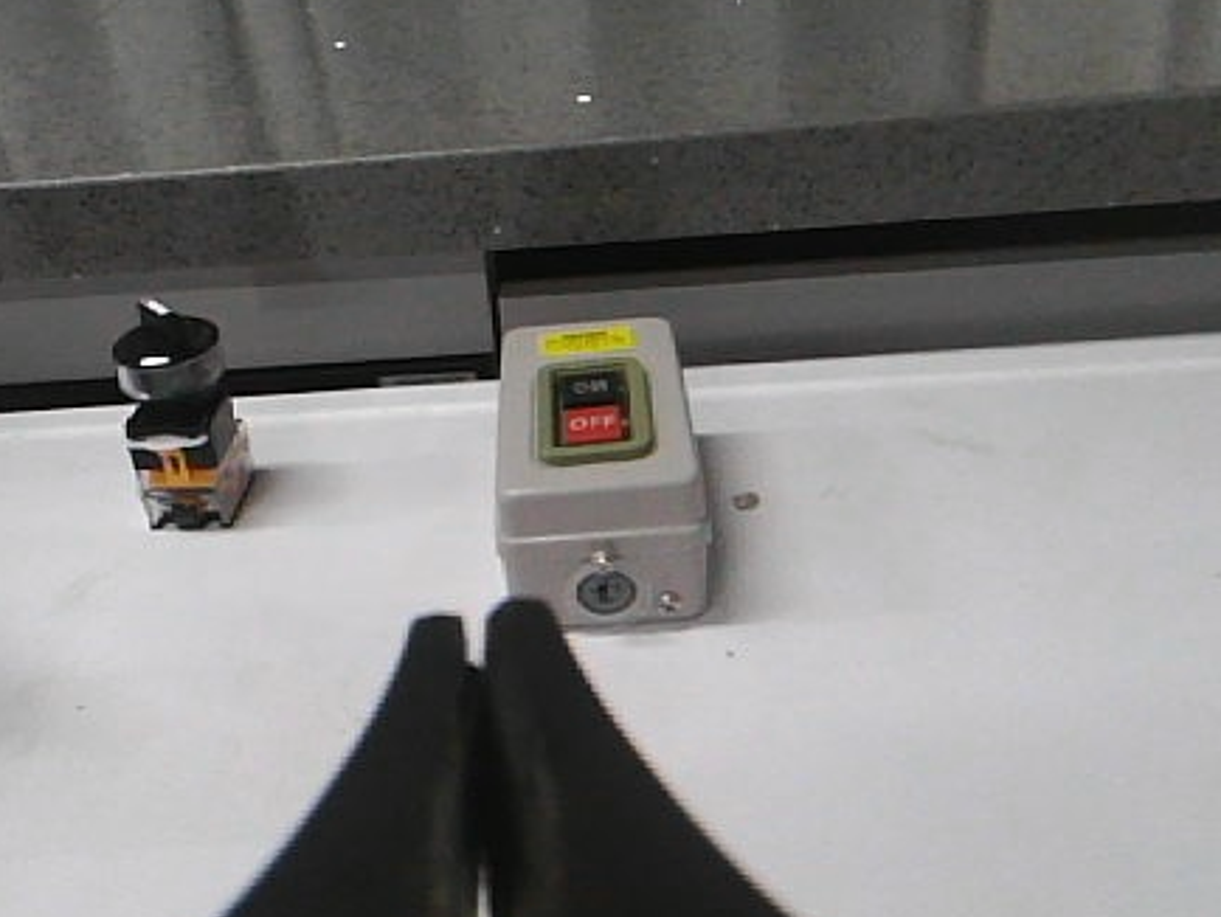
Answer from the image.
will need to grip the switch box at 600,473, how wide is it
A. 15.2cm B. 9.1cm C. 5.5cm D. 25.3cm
C.
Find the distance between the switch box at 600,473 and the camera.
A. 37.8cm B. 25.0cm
A.
